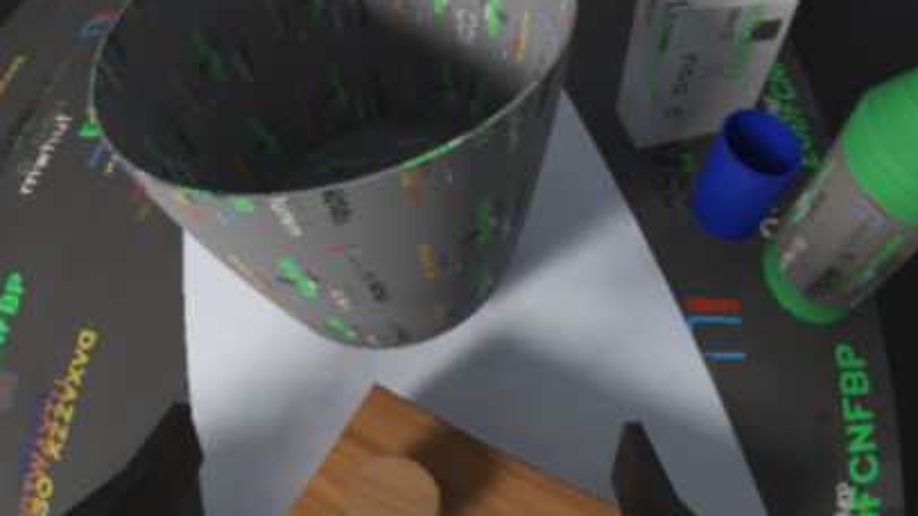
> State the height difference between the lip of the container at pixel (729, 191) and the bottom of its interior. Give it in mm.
49
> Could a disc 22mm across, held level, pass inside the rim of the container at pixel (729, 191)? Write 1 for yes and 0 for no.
1
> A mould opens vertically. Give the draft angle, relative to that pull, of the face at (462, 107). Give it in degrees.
8
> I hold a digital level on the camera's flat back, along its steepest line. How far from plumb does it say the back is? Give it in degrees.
61
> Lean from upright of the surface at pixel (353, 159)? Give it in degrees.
90
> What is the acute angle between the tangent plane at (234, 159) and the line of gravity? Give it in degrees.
7
